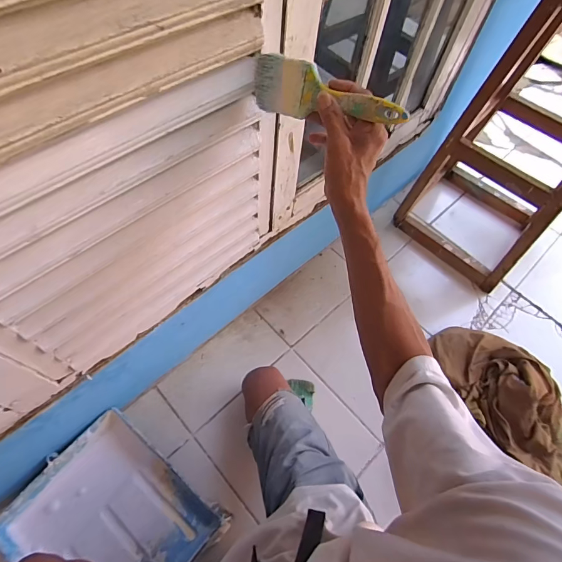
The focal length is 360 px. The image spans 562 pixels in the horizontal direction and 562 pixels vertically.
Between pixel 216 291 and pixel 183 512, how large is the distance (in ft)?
1.654

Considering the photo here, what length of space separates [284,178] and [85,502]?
78.6 cm

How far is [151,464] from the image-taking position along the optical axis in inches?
30.53

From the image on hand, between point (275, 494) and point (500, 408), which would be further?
point (500, 408)

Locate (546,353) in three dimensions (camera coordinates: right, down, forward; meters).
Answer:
(0.776, 0.213, 1.045)

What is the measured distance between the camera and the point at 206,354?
93.8 cm

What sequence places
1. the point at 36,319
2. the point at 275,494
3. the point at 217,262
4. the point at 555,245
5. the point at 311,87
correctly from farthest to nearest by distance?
the point at 555,245 > the point at 217,262 > the point at 275,494 > the point at 36,319 > the point at 311,87

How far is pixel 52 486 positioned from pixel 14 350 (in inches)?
17.46

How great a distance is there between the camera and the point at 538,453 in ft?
2.730

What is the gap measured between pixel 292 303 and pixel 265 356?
17.3 centimetres

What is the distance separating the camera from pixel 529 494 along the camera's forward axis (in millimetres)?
237

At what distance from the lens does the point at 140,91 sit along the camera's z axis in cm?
35.3

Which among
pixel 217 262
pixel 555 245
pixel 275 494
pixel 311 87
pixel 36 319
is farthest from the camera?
pixel 555 245

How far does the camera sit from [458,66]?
0.917m

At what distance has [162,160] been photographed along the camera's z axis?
43.6 centimetres

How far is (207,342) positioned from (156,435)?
251mm

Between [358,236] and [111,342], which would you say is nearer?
[358,236]

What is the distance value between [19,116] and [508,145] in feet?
5.601

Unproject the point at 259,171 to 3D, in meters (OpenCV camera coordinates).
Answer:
(-0.036, -0.185, 0.601)

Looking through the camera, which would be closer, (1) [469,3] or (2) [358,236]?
(2) [358,236]

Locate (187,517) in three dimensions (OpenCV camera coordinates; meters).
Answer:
(-0.194, 0.486, 0.732)

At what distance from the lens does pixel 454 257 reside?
1090 millimetres

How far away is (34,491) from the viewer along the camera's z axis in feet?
2.392
